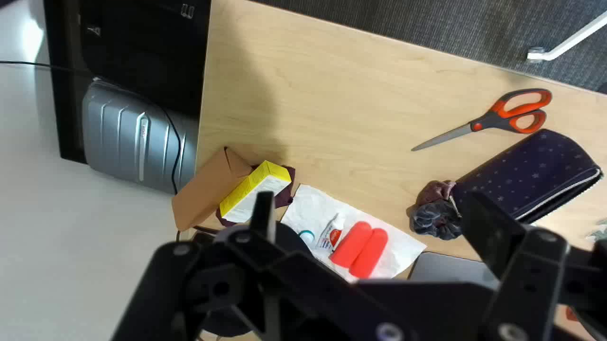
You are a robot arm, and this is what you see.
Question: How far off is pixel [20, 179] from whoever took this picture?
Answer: 131 centimeters

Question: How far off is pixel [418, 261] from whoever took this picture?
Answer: 69 centimeters

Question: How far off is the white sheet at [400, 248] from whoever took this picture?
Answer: 68 centimeters

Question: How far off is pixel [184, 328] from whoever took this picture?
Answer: 9 centimeters

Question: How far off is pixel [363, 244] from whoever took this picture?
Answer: 66 centimeters

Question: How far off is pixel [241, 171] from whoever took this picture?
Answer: 59 centimeters

